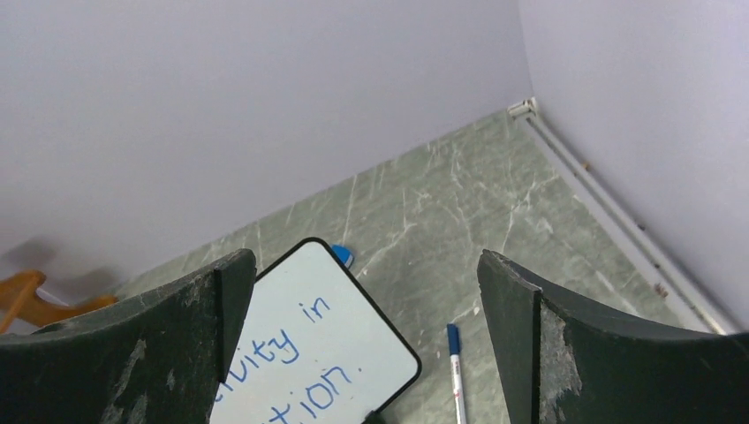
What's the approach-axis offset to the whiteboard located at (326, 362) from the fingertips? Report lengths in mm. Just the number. 64
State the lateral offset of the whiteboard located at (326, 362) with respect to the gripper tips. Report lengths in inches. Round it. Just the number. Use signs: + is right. -2
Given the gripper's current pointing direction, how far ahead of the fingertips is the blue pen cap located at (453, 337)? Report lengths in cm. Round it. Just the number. 11
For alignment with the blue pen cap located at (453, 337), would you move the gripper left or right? right
